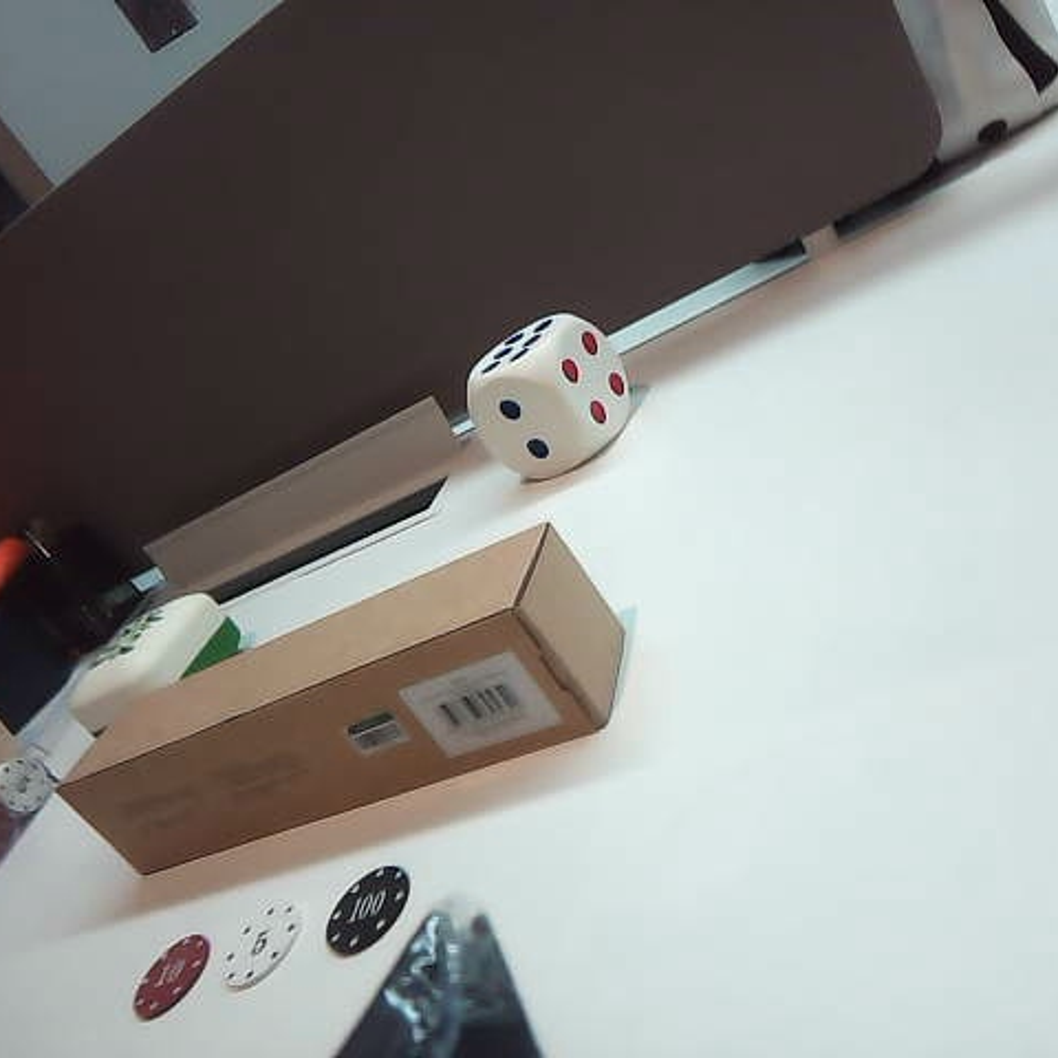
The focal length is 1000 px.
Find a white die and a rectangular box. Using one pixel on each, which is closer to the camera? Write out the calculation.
White die: at (549, 397), depth ≈ 62.8 cm
Rectangular box: at (342, 715), depth ≈ 43.4 cm
Compare the depths: 43.4 < 62.8
Closer: rectangular box
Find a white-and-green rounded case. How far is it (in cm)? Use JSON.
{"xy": [153, 653], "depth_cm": 66.1}
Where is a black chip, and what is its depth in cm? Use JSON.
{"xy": [366, 909], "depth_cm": 39.4}
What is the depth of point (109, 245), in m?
0.834
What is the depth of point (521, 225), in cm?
75.2
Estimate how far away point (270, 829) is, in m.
0.487
